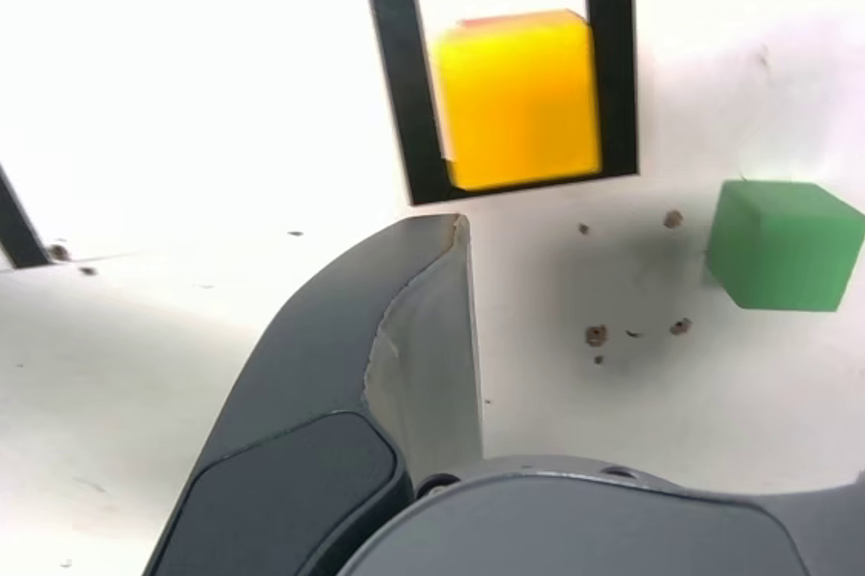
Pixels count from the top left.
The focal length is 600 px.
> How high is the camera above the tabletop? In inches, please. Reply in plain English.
The camera is at 10in.
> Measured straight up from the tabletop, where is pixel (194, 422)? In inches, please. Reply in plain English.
Its height is 0in.
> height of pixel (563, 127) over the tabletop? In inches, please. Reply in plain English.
It's 3in up.
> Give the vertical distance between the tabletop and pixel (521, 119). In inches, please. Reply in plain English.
Its height is 3in.
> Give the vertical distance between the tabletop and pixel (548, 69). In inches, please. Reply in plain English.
It's 3in up.
